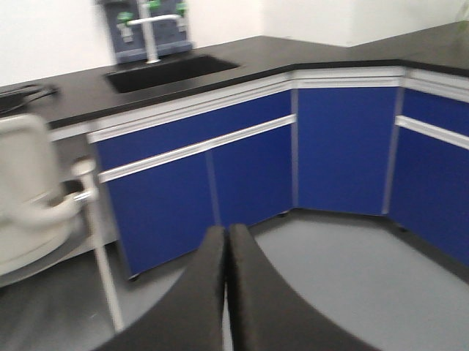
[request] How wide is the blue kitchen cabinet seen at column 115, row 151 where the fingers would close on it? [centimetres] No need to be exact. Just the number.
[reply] 9
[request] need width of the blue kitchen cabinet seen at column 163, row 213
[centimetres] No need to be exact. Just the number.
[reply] 36
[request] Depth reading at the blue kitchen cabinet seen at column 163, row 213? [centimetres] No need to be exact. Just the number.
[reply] 136
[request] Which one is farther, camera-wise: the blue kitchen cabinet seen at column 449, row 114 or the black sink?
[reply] black sink
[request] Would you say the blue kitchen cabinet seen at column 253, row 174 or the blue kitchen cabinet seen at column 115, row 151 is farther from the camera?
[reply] blue kitchen cabinet seen at column 253, row 174
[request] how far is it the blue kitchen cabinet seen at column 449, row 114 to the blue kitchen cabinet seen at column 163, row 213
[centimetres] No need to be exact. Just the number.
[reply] 103
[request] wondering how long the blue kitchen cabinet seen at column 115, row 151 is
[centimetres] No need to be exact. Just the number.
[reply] 73
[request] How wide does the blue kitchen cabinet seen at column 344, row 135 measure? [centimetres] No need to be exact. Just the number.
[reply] 35
